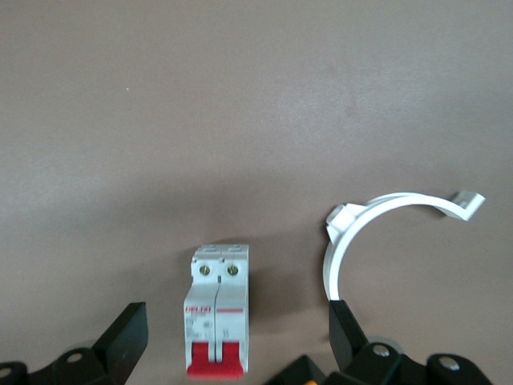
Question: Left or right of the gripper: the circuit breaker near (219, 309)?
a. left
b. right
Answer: a. left

